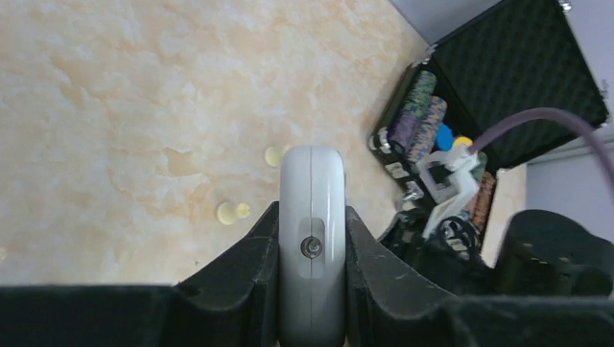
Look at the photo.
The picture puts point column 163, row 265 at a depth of 391 millimetres.
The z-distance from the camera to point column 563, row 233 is 276 millimetres.
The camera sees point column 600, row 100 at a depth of 696 millimetres.
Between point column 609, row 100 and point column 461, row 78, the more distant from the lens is point column 609, row 100.
